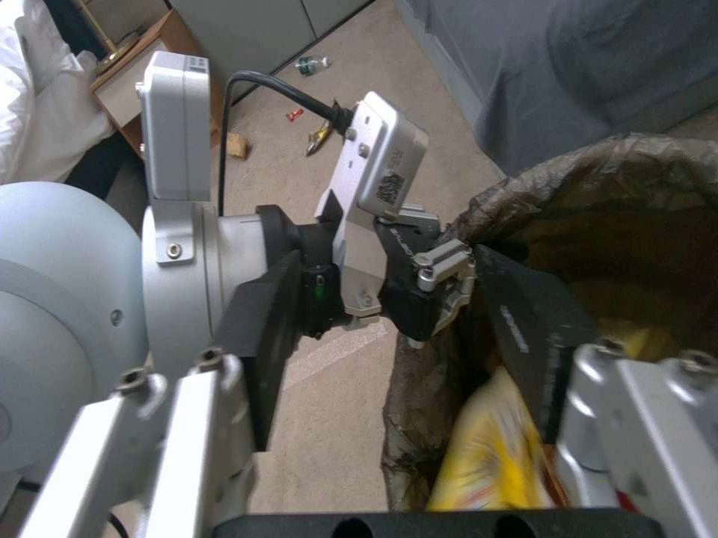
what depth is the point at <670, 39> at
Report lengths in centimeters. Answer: The depth is 54.3 cm.
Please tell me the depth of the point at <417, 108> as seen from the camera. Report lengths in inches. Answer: It's about 44.4 in away.
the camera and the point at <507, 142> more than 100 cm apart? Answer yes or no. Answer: No.
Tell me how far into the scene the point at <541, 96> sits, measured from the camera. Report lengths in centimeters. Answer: 55.6 cm, roughly.
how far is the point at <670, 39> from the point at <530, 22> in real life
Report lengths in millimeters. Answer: It comes to 210 mm.
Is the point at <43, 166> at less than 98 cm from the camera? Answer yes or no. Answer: No.
